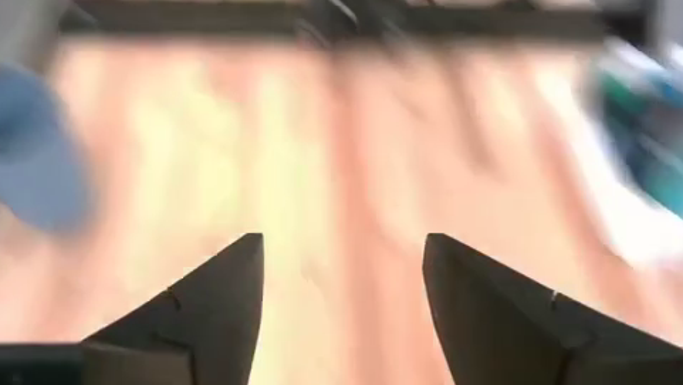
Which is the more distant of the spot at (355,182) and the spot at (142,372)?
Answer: the spot at (355,182)
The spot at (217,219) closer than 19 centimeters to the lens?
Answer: no
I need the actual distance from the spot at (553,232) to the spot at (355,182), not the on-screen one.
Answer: 18.8 centimeters
